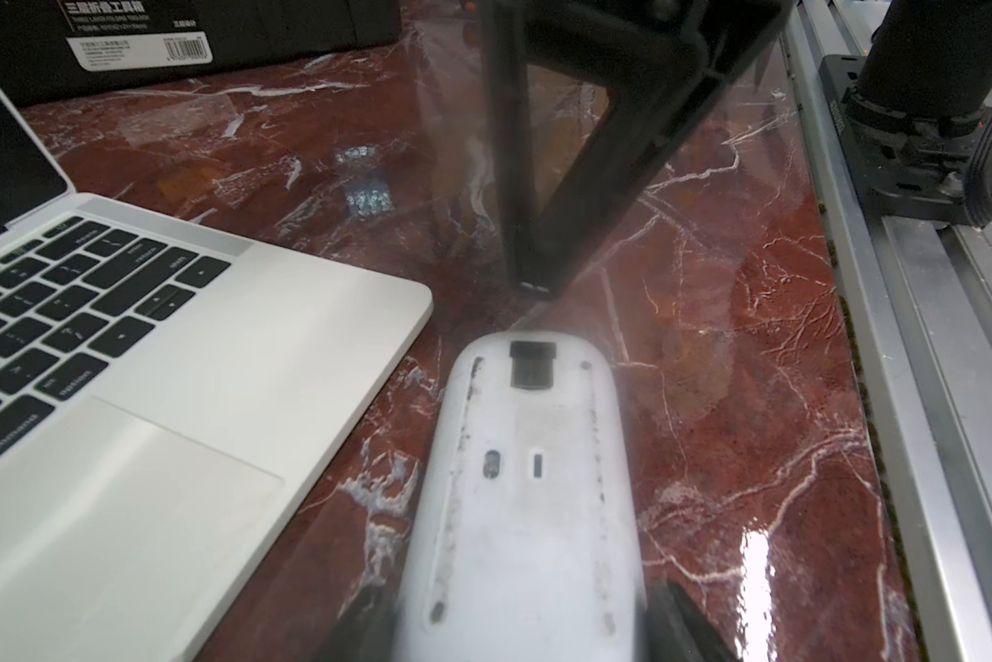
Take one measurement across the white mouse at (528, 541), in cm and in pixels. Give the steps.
Real size ≈ 5.1 cm
Edges: (409, 541), (638, 541)
Size in pixels = 638 - 409 = 229 px
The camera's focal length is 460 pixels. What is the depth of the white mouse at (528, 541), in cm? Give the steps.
Distance = focal length * real size / size in pixels = 460 * 5.1 / 229 = 10.2 cm
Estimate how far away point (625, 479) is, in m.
0.117
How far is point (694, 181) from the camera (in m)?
0.253
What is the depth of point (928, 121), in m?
0.251
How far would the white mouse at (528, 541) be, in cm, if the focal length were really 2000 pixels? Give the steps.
Distance = focal length * real size / size in pixels = 2000 * 5.1 / 229 = 44.5 cm
